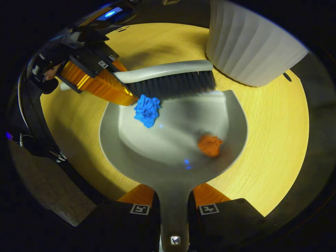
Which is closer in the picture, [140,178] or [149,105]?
[140,178]

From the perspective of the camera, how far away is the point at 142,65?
0.24m

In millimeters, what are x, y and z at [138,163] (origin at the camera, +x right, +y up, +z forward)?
(-42, -61, 149)

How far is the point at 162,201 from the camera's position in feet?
0.27

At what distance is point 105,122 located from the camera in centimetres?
15.4

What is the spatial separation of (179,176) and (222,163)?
0.06 meters

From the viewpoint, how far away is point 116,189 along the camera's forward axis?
180mm

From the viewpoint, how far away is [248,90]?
19.9cm

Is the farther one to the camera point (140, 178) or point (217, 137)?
point (217, 137)

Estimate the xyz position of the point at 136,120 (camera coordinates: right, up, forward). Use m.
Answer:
(-0.053, 0.010, 0.181)

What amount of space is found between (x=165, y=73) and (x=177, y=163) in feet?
0.47

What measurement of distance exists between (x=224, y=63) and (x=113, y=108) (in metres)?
0.24

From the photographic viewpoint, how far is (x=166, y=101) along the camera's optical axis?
18.2cm

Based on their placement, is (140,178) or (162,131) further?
(162,131)

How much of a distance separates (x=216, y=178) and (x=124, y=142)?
17.4 cm

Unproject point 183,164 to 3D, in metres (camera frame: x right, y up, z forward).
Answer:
(0.022, -0.063, 0.150)

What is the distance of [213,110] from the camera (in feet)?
0.56

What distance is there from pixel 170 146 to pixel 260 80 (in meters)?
0.24

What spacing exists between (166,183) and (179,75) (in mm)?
164

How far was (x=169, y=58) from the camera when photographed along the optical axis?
24.3cm

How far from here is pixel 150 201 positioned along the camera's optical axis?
0.08 meters
